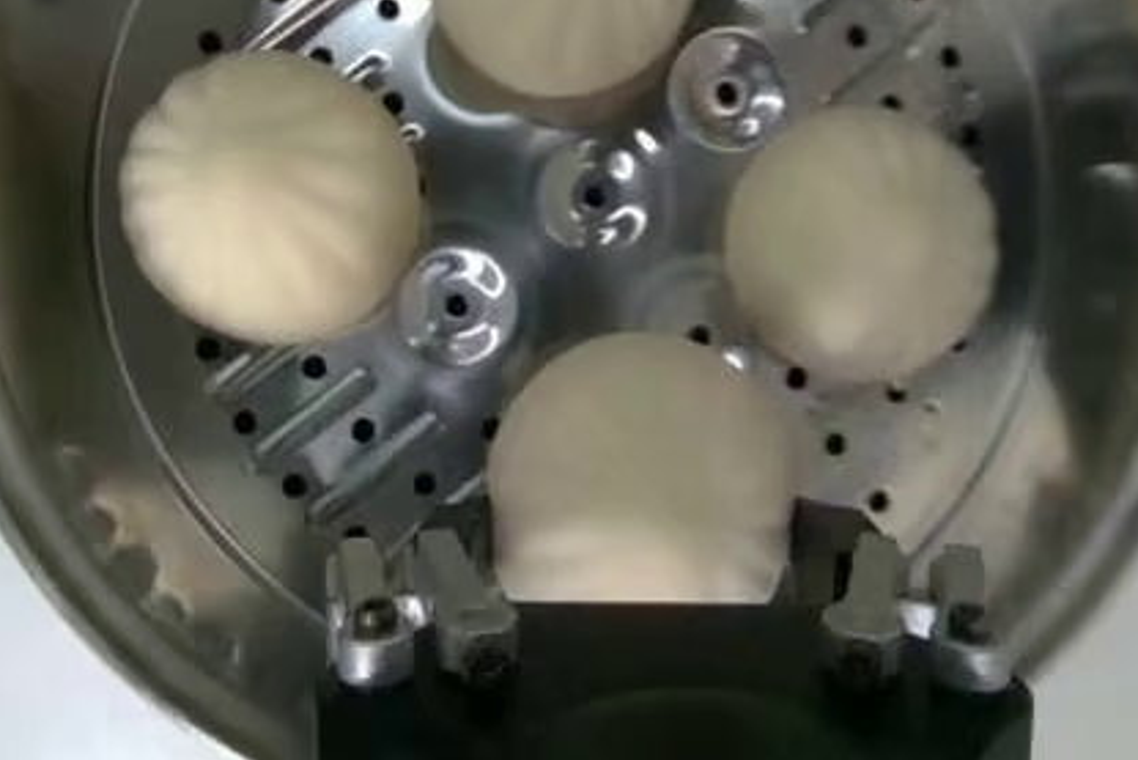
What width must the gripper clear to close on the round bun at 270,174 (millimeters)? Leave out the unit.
72

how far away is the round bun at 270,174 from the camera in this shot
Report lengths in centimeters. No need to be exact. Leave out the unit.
21

